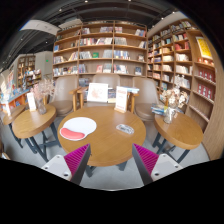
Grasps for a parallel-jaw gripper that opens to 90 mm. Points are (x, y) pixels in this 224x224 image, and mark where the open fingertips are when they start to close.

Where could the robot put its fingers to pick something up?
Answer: [[66, 139], [73, 130]]

